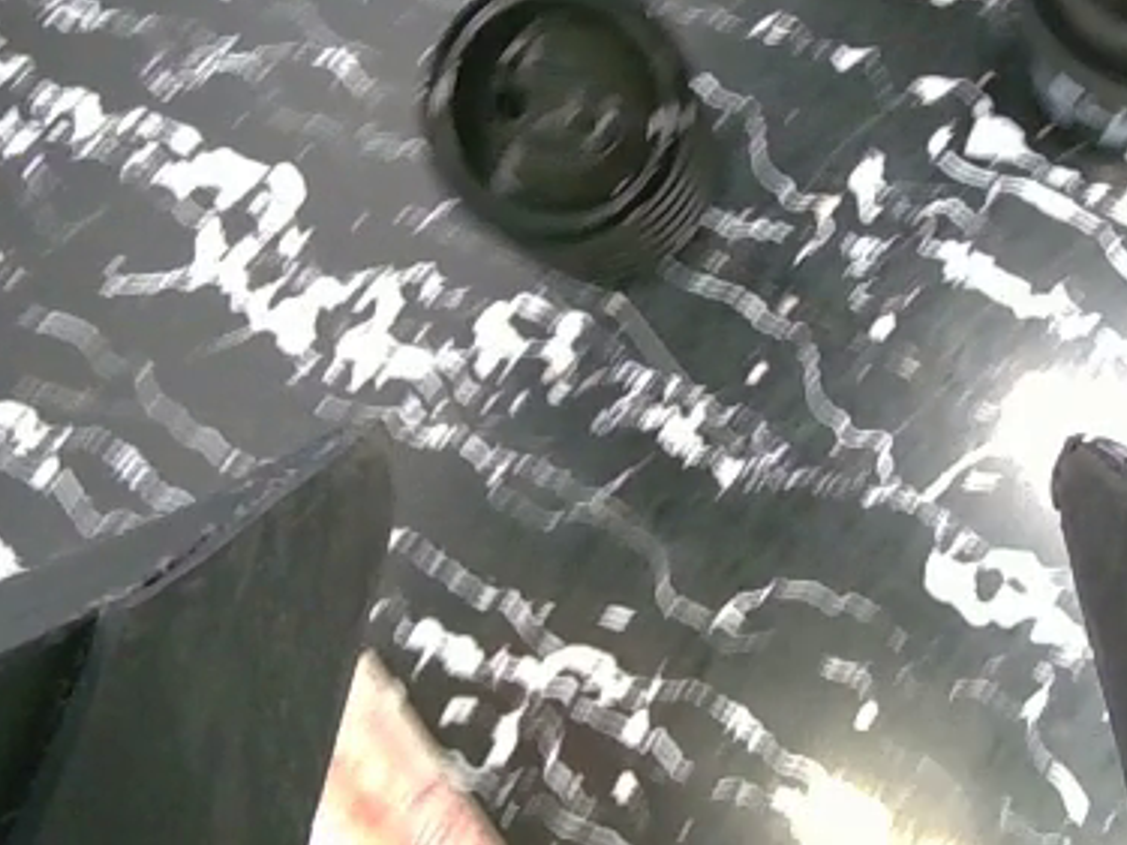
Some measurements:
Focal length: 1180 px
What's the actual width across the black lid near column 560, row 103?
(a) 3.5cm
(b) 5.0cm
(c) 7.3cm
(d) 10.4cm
d
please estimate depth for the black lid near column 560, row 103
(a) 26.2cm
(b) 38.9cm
b
